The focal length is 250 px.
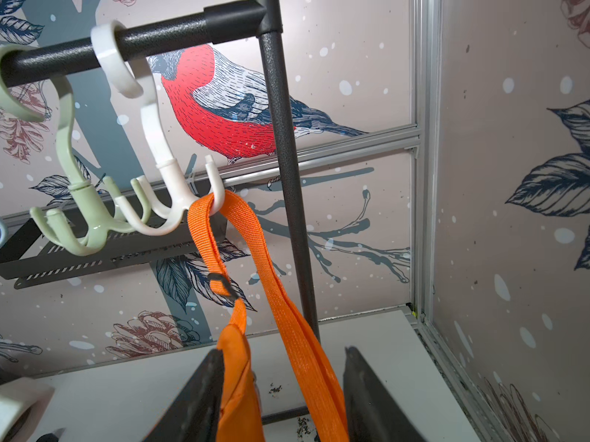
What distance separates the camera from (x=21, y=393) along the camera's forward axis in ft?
0.421

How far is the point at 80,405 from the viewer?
1.869ft

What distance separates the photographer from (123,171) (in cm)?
51.7

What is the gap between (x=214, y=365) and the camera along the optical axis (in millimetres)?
82

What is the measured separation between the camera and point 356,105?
493 millimetres

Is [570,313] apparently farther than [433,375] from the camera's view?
No

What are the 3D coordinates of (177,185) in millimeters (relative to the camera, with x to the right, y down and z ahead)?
(-89, -25, 183)

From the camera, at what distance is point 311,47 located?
0.453 meters

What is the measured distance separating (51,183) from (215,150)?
1.207 feet

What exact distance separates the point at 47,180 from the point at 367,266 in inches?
29.87

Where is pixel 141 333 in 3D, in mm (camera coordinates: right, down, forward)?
(-433, 296, 679)

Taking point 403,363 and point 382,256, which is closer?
point 403,363

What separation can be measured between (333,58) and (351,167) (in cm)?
19.8

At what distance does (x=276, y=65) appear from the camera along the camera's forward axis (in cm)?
16.9

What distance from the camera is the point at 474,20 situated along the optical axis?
331 millimetres

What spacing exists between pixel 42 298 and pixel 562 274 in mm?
1007
